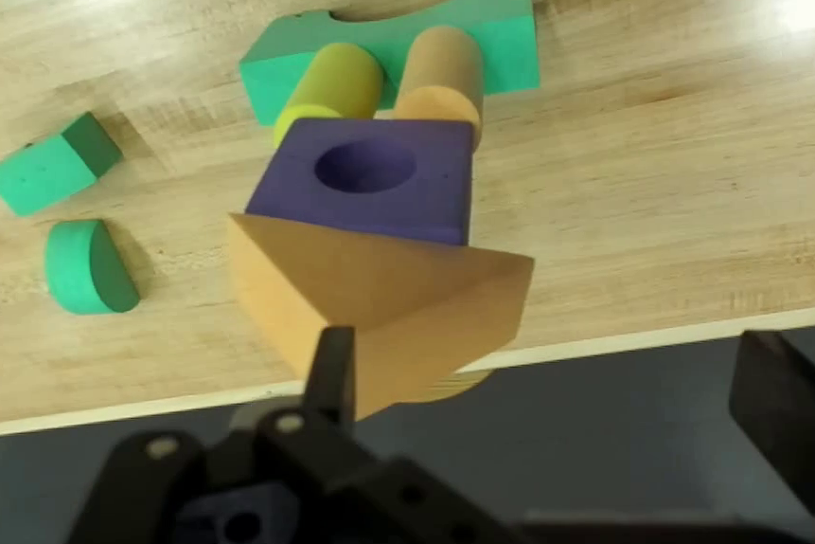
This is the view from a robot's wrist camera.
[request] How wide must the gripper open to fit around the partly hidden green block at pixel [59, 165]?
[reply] 37 mm.
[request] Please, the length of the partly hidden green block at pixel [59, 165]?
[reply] 83 mm.
